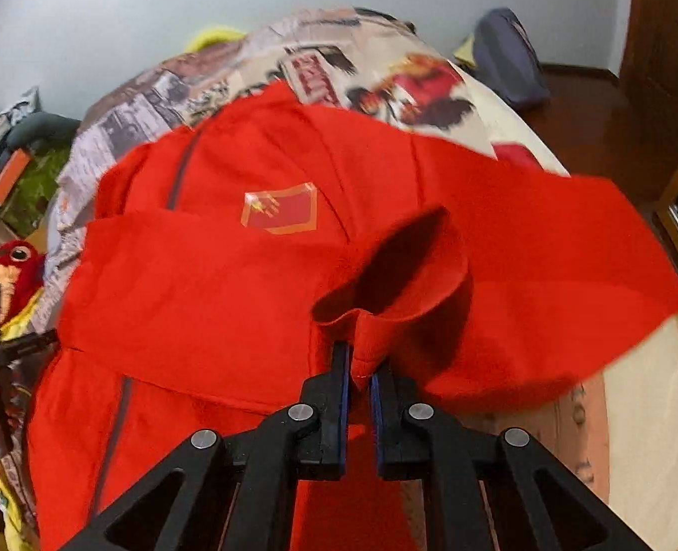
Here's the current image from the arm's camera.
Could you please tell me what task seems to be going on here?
Folding a garment
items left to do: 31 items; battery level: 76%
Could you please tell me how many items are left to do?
31 items
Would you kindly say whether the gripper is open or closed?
Closed, pinching fabric
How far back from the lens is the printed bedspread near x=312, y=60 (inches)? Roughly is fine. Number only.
14
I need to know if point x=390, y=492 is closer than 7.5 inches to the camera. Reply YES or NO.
YES
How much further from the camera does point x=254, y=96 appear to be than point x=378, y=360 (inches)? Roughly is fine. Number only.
9
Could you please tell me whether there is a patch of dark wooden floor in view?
Yes, there is dark wooden floor in view.
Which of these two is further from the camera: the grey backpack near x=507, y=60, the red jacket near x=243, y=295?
grey backpack
